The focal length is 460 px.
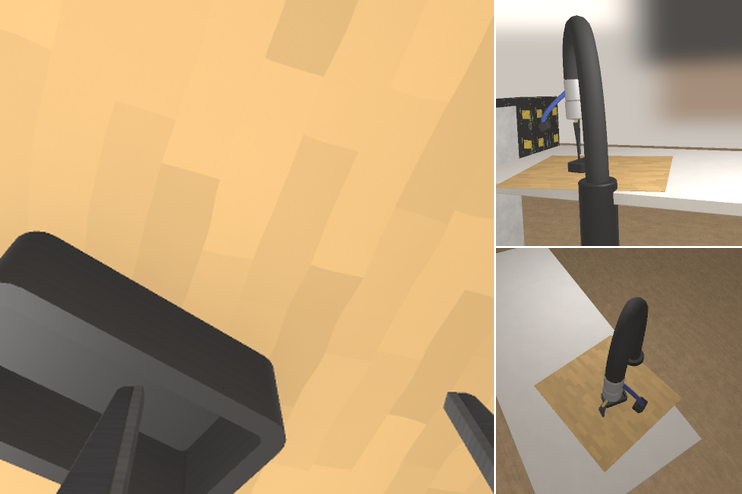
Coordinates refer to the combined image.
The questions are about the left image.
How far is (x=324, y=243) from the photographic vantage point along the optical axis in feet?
0.430

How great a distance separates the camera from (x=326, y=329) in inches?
5.74

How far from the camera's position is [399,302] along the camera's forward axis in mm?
143

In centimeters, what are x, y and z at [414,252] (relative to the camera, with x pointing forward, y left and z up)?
(13.5, -4.7, -0.1)

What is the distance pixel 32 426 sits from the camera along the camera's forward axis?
0.133 m

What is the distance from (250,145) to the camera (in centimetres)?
11.6

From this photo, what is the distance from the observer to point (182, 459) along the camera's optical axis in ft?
0.525

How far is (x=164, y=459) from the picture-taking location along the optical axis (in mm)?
156

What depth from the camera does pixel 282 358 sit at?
5.91 inches

